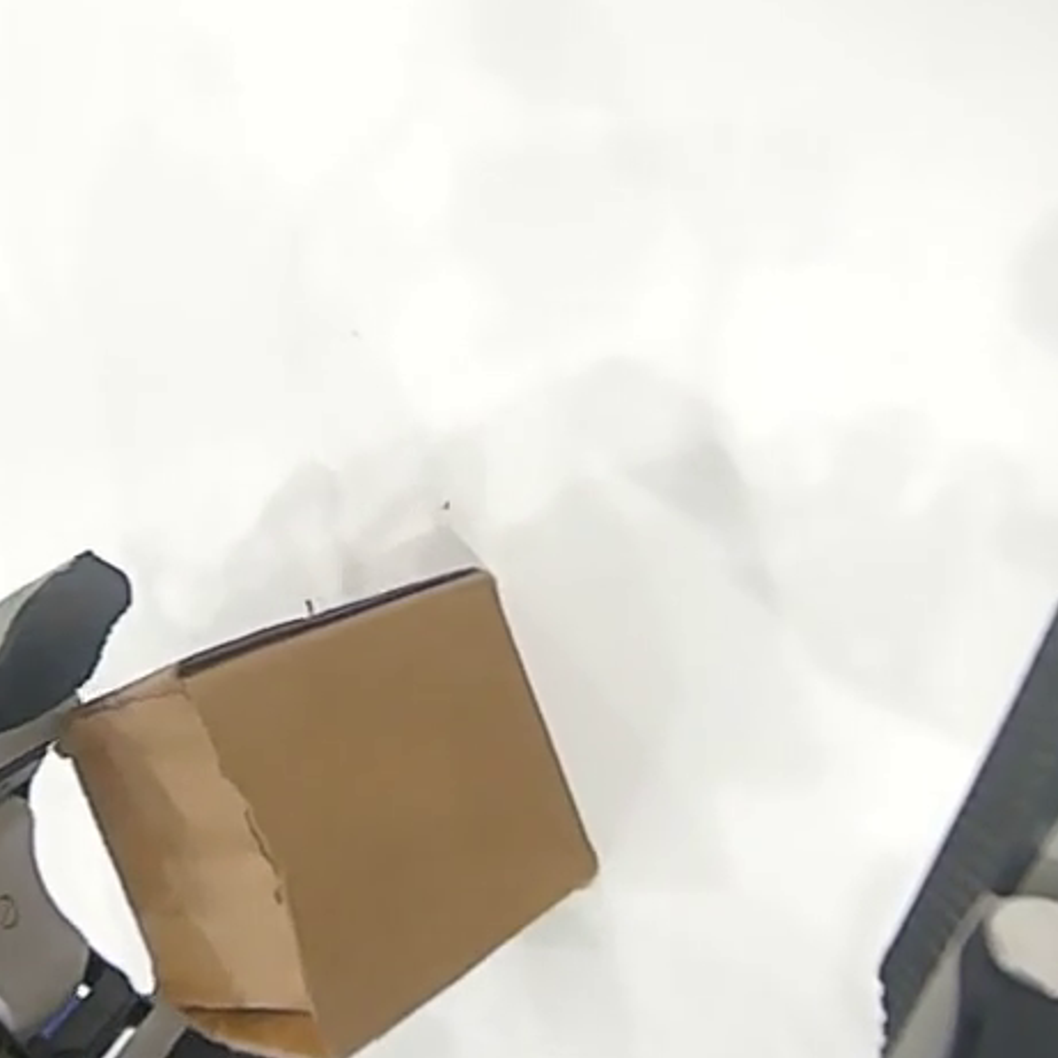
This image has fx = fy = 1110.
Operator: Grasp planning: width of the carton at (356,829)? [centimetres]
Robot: Approx. 10.6 centimetres.
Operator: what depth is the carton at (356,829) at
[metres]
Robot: Approx. 0.229 metres.
